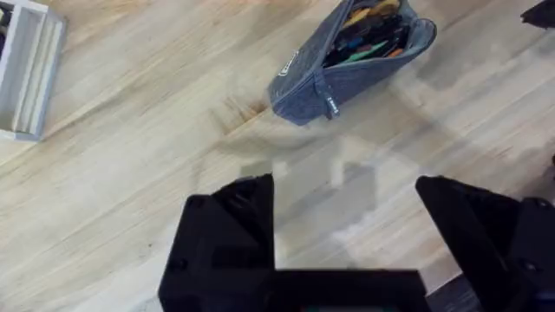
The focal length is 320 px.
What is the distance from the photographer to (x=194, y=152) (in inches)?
18.11

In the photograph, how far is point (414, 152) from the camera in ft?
1.530

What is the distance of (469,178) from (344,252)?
21.6cm

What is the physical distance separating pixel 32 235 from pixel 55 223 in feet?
0.123

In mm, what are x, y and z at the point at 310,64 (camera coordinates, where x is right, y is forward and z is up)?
(42, 376, 113)

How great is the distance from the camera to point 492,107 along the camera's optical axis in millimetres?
470

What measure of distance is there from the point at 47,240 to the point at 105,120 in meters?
0.191

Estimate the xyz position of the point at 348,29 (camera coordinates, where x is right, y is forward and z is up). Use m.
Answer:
(0.100, 0.432, 0.177)

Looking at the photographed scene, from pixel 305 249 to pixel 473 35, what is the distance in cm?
40.4

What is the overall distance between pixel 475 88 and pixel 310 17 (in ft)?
0.879

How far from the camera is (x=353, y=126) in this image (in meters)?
0.465

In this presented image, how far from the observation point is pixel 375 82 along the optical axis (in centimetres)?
43.0

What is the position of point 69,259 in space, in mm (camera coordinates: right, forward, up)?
(-295, 454, -144)

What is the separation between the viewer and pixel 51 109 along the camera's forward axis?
1.500ft

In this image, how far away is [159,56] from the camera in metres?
0.461

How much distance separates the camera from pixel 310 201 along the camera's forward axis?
0.462 meters

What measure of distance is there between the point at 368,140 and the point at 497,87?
8.27 inches

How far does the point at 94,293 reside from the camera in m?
0.453

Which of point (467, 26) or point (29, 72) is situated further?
point (467, 26)
